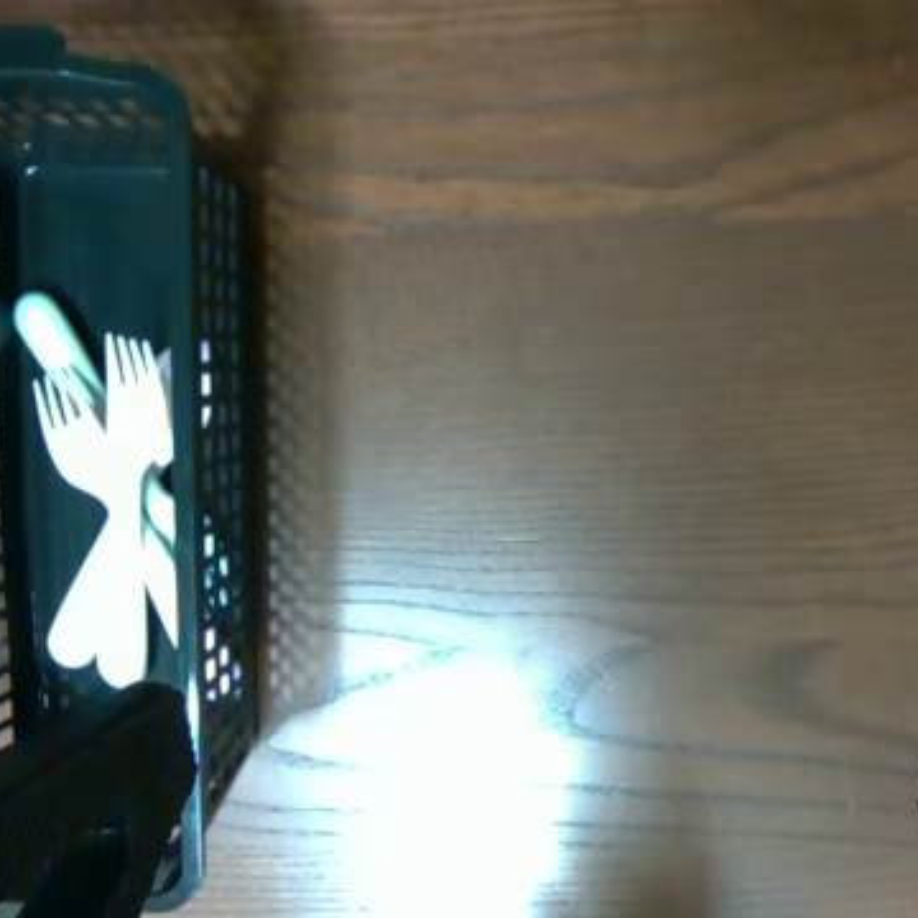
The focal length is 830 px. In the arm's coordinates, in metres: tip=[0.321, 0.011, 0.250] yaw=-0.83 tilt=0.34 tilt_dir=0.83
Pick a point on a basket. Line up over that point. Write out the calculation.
Basket: pixel (16, 177)
Where the gripper would land: (574, 485)
Offset right in the image: about -0.234 m
Offset up in the image: about 0.130 m
Image right, in the arm's axes = (cos(yaw), sin(yaw)) = (cos(-0.83), sin(-0.83)) = (0.675, -0.738)
Image up, in the arm's axes = (-sin(yaw), cos(yaw)) = (0.738, 0.675)
Move = offset right * image right + offset up * image up = -0.234 * (0.675, -0.738) + 0.130 * (0.738, 0.675) = (-0.062, 0.260) m
New position = tip + move = (0.321, 0.011) + (-0.062, 0.260) = (0.259, 0.271) m
Length of the move = sqrt((-0.062)^2 + 0.260^2) = 0.267 m
Already lined up (within 0.02 m)? 0.267 >= 0.02, so no
